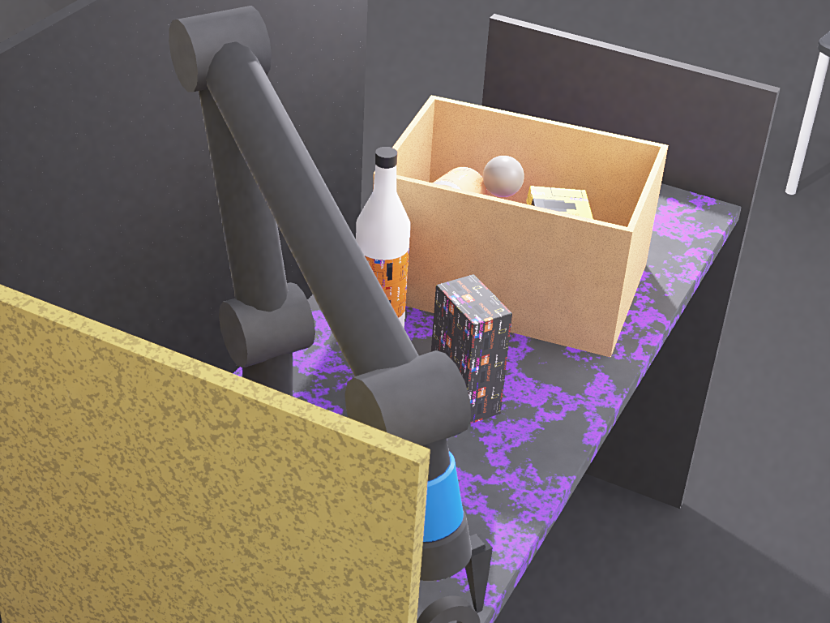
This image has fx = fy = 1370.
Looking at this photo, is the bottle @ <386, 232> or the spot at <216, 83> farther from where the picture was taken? bottle @ <386, 232>
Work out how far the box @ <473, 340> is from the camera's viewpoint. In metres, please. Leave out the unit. 1.8
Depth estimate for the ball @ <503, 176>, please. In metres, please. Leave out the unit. 2.1
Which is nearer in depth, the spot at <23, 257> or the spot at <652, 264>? spot at <23, 257>
